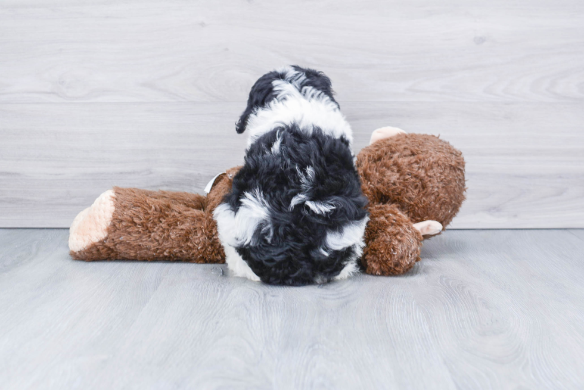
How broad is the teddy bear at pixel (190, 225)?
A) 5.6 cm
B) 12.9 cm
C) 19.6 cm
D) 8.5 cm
C)
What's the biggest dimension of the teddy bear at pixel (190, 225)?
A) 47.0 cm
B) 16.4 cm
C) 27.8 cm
A)
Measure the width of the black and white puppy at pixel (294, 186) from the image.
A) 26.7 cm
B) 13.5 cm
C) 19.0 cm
B)
